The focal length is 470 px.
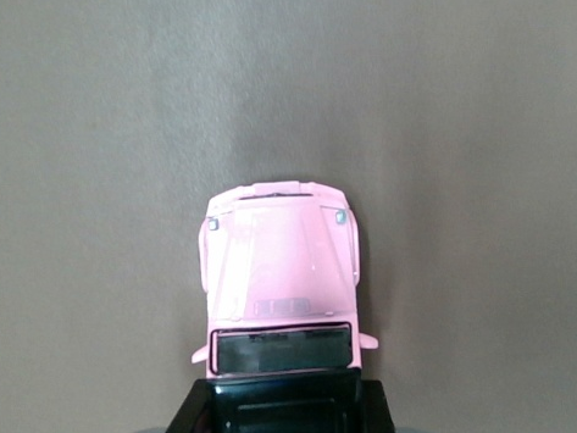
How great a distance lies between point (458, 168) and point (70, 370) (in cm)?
16.5

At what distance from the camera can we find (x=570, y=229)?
16.7cm

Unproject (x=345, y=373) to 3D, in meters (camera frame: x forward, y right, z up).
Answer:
(0.133, 0.016, -0.045)

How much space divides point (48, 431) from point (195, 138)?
0.424ft

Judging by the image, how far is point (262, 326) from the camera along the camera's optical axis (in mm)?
140

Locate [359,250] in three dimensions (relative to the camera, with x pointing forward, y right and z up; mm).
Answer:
(173, 26, -13)

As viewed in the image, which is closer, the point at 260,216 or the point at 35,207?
the point at 260,216

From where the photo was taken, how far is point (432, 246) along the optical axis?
0.171 metres

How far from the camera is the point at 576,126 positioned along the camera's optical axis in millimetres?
162

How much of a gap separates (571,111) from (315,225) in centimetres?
10.2

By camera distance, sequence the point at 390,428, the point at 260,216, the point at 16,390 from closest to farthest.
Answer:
the point at 390,428 → the point at 260,216 → the point at 16,390

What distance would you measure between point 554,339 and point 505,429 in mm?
40

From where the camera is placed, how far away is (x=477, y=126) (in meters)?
0.165

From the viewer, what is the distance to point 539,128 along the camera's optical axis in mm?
163

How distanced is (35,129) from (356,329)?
0.439 feet

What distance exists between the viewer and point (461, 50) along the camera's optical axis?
0.162 metres

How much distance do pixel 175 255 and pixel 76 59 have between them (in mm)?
78

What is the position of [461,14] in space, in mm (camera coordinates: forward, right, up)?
(161, 60, 70)

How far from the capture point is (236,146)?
0.171 metres

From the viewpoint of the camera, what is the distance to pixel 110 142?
174mm

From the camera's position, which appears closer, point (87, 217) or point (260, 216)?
point (260, 216)

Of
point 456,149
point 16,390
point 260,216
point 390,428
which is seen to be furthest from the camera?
point 16,390

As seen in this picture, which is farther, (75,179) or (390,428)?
(75,179)
